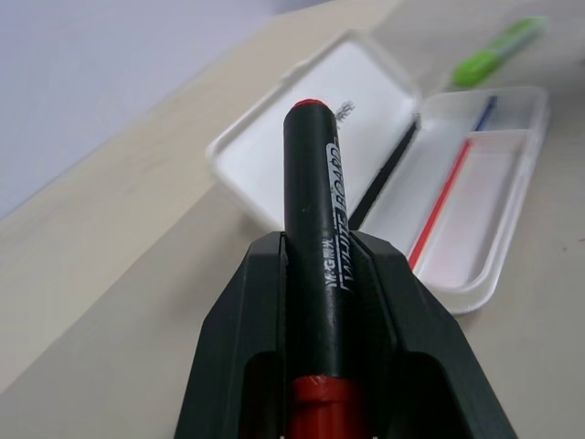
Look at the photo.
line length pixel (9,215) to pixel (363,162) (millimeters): 550
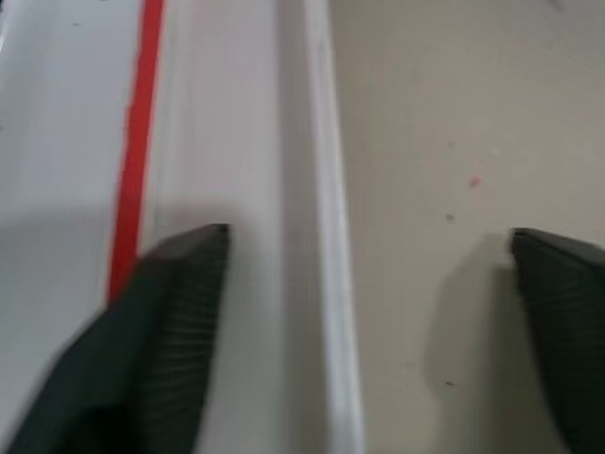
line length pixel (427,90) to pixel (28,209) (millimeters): 84
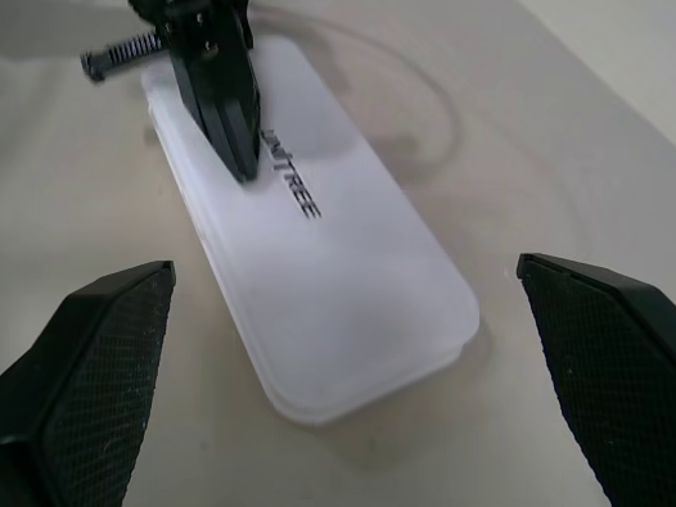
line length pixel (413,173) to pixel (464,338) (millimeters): 85
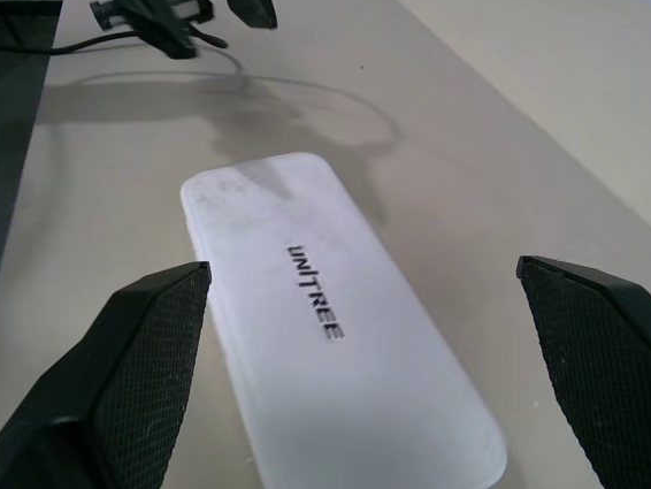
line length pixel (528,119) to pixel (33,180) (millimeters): 360
